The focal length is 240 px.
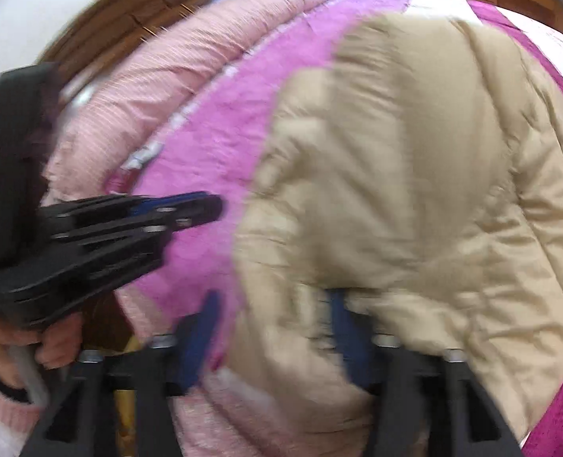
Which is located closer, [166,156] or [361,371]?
[361,371]

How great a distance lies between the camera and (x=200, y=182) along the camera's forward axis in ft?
1.263

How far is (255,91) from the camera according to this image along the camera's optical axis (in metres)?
0.500

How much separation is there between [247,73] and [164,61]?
0.782 feet

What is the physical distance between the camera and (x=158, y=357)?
0.252 feet

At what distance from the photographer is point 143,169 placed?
0.497 meters

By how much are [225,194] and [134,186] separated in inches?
11.42

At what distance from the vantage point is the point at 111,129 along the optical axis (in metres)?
0.470

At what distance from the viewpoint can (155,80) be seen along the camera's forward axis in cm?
48.7

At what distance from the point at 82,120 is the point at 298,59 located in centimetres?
61.3

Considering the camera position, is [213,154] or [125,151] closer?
[213,154]

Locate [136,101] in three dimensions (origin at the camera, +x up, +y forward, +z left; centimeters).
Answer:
(32.5, 47.9, 36.2)

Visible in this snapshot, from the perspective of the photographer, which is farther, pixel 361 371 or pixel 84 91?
pixel 84 91

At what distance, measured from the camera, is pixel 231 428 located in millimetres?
201

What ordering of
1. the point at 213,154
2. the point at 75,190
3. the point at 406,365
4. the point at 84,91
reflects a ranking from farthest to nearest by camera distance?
the point at 84,91 > the point at 75,190 > the point at 213,154 > the point at 406,365

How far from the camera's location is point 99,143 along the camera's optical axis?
1.525 feet

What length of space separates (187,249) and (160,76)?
49.8cm

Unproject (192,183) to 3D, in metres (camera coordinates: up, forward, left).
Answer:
(0.077, 0.393, 0.151)

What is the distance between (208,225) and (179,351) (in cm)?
25.3

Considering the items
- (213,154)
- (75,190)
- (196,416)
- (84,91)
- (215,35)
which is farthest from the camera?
(84,91)

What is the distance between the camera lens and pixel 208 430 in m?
0.203

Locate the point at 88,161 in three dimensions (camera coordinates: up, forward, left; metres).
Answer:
(0.175, 0.461, 0.487)

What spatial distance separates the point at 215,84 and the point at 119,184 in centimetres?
38.8
